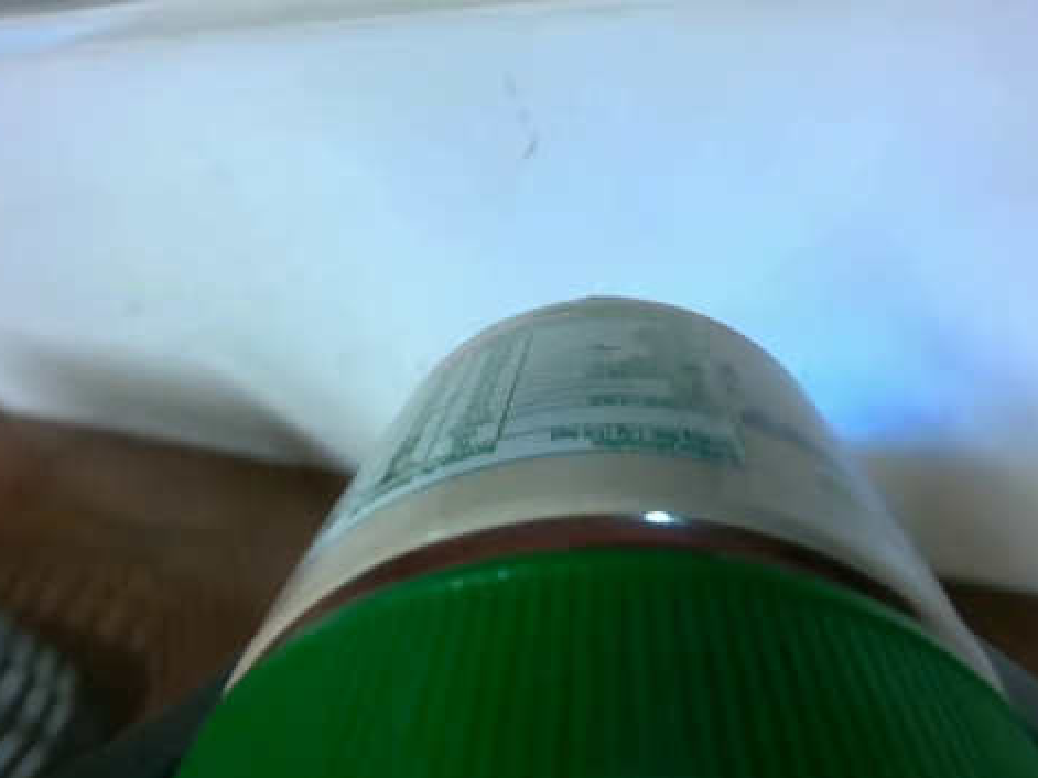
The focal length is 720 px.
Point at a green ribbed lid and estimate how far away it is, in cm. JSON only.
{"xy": [567, 671], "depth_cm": 4.6}
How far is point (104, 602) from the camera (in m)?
0.553
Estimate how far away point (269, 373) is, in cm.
53.5
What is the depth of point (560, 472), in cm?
6.2
